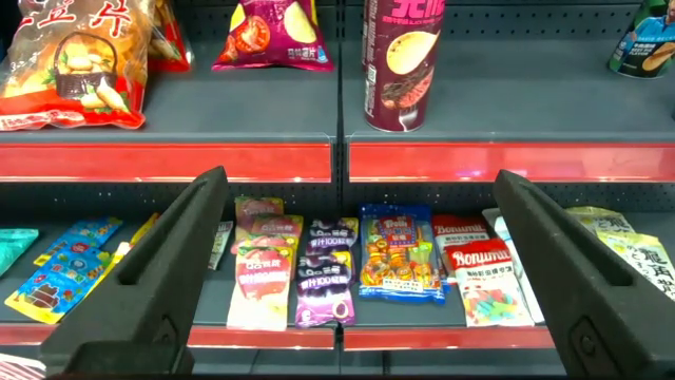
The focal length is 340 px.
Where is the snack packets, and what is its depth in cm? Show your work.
Location: (321, 280)
Endpoints: (296, 272), (354, 273)
Size in pixels = √((354 - 296)² + (273 - 272)²) = 58 px
Physical size ≈ 11.7 cm
Distance from the camera = focal length × physical size / size in pixels = 340 × 11.7 / 58 = 68.6 cm
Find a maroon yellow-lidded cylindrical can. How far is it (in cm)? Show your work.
Location: (401, 63)
Endpoints: (365, 64), (434, 66)
Size in pixels = √((434 - 365)² + (66 - 64)²) = 69 px
Physical size ≈ 6.4 cm
Distance from the camera = focal length × physical size / size in pixels = 340 × 6.4 / 69 = 31.5 cm
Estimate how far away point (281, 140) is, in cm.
34.1
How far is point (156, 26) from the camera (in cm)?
45.8
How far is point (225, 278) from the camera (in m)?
0.700
